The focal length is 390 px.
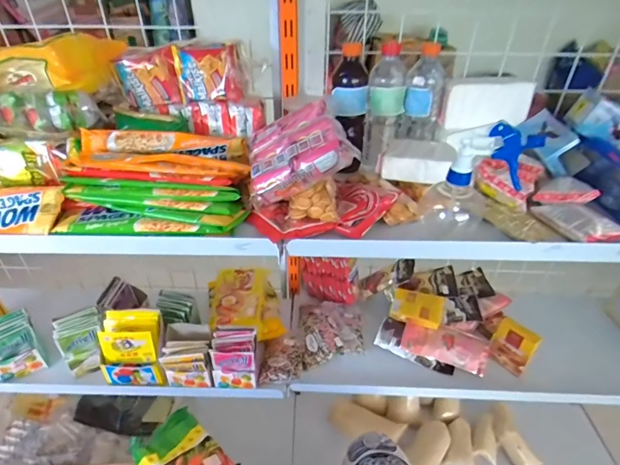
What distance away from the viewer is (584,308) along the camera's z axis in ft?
3.415

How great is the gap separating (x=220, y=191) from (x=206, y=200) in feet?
0.087

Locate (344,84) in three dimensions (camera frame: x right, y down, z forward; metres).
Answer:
(0.059, -0.256, 0.679)

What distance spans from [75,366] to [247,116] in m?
0.587

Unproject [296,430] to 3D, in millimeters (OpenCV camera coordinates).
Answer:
(-42, 603, 1172)

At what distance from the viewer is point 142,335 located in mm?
710

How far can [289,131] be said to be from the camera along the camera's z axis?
583mm

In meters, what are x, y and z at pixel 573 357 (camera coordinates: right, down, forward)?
(0.799, 0.380, 1.197)

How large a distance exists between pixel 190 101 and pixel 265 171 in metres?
0.211

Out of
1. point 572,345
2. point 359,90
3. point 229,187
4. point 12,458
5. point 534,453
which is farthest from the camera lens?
point 572,345

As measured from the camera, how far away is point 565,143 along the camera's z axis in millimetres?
681

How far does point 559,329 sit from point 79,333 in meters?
1.231

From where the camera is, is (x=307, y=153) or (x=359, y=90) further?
(x=359, y=90)

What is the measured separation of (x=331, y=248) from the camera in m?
0.562

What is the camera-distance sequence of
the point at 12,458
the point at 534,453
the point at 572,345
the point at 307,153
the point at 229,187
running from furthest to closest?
1. the point at 572,345
2. the point at 534,453
3. the point at 12,458
4. the point at 229,187
5. the point at 307,153

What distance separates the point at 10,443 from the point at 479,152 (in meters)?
1.238

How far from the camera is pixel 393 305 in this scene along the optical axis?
878 millimetres

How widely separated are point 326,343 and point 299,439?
537 millimetres

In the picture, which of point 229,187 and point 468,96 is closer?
point 229,187

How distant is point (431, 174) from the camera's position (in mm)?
628

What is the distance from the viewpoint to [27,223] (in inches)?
22.05

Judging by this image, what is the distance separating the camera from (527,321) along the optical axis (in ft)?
3.835
